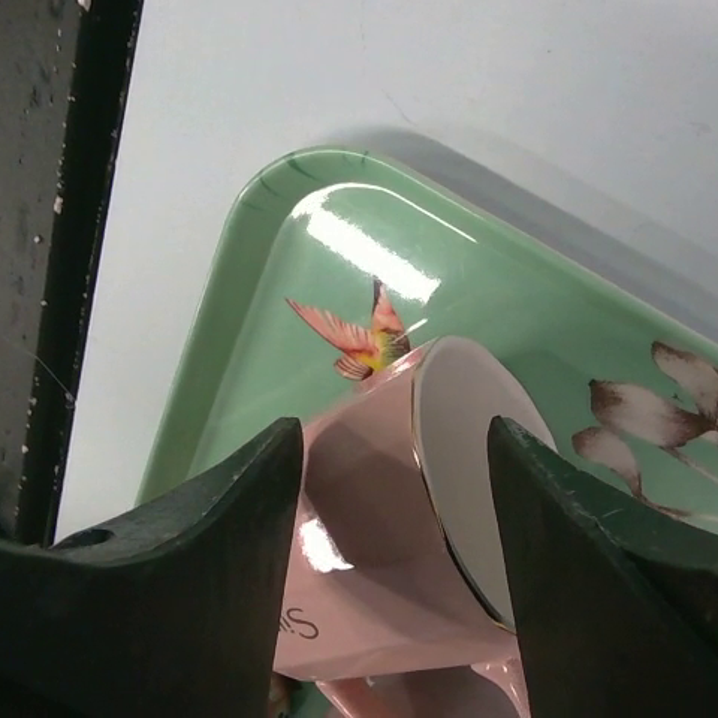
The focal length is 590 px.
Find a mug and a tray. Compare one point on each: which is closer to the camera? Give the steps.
Mug: at (397, 587), depth ≈ 13.4 cm
Tray: at (649, 404), depth ≈ 17.9 cm
Compare the depths: 13.4 < 17.9
Closer to the camera: mug
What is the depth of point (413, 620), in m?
0.135
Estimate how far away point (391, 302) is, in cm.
19.7
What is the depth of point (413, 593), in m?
0.132
